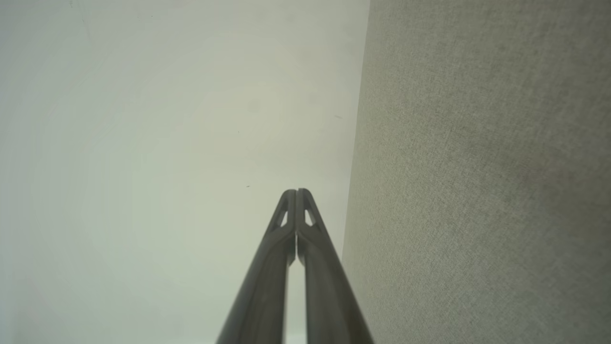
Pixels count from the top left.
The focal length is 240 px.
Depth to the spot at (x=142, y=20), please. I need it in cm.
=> 35.2
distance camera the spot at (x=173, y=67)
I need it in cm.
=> 38.4
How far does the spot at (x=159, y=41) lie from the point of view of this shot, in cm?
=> 36.6
